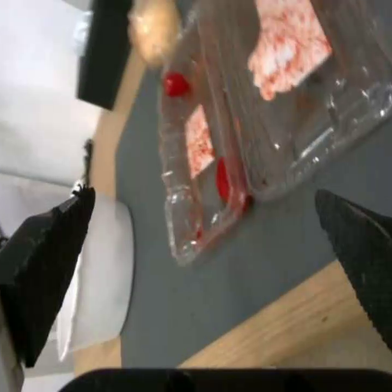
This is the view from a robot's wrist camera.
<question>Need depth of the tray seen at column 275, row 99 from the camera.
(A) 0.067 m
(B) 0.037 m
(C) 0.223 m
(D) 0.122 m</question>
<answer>C</answer>
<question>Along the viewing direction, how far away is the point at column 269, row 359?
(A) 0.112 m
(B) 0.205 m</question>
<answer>B</answer>
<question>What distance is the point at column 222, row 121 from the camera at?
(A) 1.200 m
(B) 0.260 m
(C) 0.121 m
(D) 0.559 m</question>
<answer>B</answer>
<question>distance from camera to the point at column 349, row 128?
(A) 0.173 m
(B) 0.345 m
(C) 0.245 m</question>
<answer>A</answer>
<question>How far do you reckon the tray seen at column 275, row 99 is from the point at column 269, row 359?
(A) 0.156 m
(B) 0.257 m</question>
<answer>A</answer>
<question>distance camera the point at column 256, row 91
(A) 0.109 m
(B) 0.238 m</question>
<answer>B</answer>
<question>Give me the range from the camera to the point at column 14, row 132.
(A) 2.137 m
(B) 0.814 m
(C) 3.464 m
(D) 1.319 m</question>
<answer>B</answer>
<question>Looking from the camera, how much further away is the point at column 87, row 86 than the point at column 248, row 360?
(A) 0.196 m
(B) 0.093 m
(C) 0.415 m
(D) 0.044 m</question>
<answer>C</answer>
